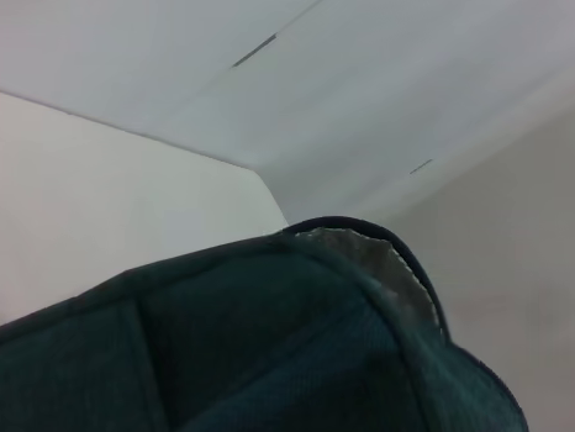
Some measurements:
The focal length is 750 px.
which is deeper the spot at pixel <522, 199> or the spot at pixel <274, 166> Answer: spot at pixel <522, 199>
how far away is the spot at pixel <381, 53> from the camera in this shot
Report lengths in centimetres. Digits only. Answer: 72.3
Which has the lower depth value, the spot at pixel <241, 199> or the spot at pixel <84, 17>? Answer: spot at pixel <84, 17>
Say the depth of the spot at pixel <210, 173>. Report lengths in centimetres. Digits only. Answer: 73.0
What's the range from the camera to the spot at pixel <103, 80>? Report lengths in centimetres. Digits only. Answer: 52.3
